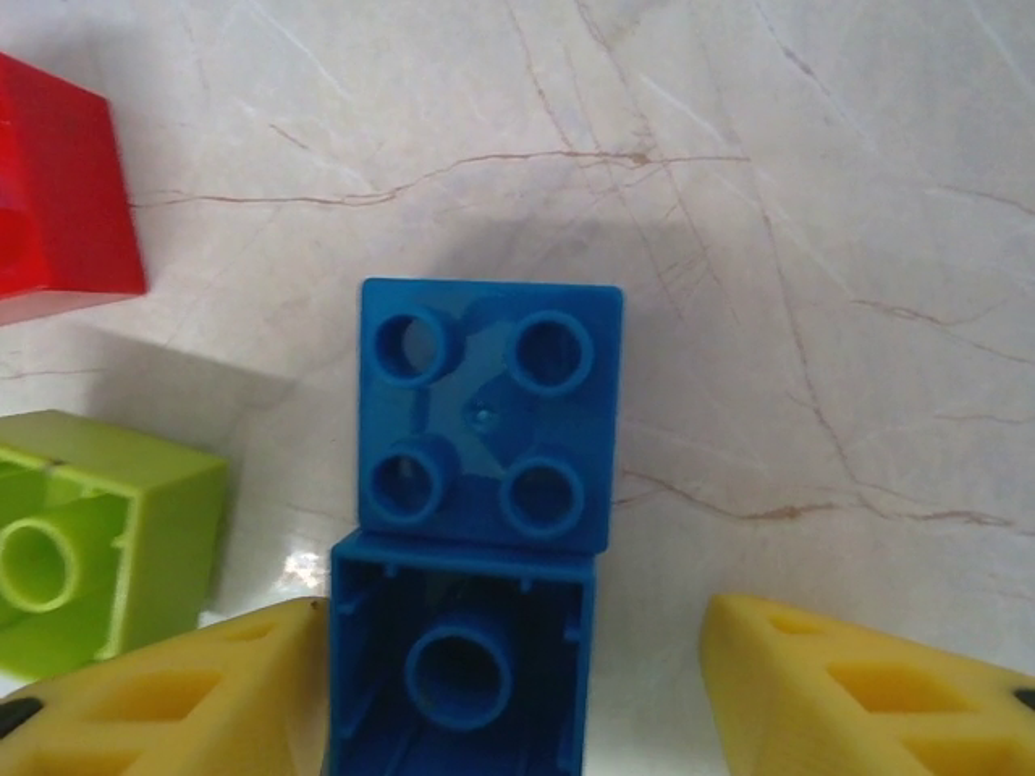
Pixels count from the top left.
Prompt: Sweeping the green lego seen at [109, 508] away from the blue lego seen at [490, 379] means moving it which way in the image, right or left?
A. right B. left
Response: B

Prompt: If the green lego seen at [109, 508] and the blue lego seen at [490, 379] exchange spots in this image, where does the green lego seen at [109, 508] sit relative to the blue lego seen at [490, 379], left or right?
A. right B. left
Response: A

